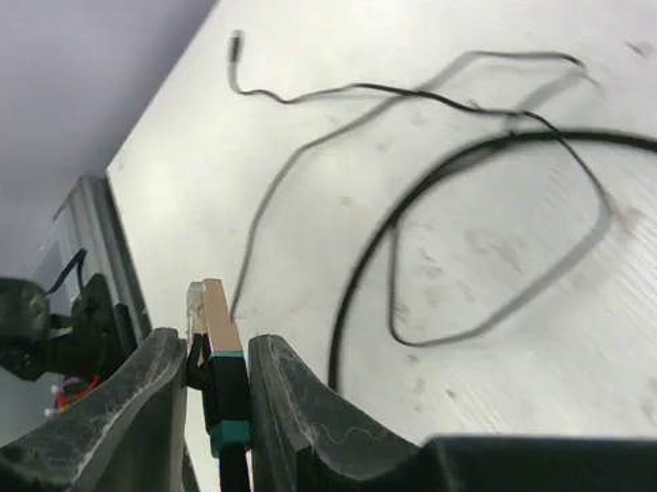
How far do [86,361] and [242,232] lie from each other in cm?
22.4

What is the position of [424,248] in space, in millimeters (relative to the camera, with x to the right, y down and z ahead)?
(59, 2, 395)

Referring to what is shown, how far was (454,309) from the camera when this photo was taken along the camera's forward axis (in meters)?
0.368

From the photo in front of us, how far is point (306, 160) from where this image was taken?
19.57 inches

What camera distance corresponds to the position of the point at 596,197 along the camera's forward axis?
1.107ft

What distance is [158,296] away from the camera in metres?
0.581

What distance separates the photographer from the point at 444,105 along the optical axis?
421mm

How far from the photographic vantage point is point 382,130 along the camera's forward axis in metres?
0.451

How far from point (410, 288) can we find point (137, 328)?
12.67 inches

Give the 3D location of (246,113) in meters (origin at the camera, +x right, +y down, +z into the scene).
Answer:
(-0.081, -0.129, 0.575)

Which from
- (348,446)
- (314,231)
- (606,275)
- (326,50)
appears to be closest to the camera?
(348,446)

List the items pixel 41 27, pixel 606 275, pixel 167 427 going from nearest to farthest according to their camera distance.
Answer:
1. pixel 167 427
2. pixel 606 275
3. pixel 41 27

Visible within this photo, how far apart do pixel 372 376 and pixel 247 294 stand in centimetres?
14.8

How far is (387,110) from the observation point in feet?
1.493

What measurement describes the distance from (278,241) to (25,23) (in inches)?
16.39

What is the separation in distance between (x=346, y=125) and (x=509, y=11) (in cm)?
13.4

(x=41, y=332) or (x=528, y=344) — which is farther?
(x=41, y=332)

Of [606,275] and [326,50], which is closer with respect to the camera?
[606,275]

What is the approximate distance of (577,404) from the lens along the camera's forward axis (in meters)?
0.309

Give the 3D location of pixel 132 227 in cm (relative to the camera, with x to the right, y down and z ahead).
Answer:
(-22.8, -2.2, 66.2)

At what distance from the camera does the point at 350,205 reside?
1.470 ft

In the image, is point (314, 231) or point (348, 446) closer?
point (348, 446)

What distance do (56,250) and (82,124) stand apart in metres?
0.182
